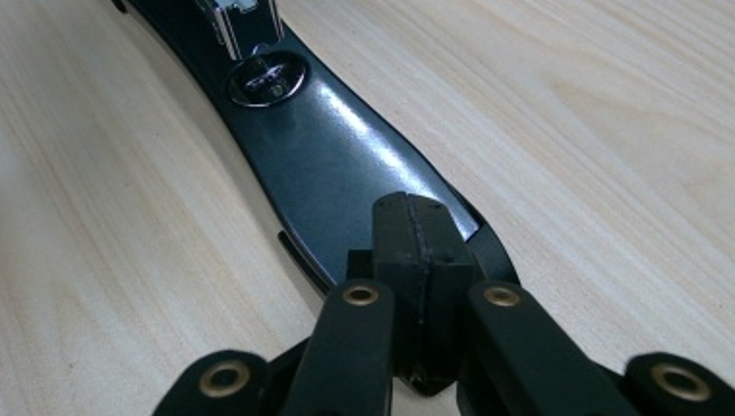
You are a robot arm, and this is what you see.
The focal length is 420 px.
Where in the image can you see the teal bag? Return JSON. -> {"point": null}
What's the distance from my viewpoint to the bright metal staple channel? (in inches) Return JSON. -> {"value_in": 4.5}
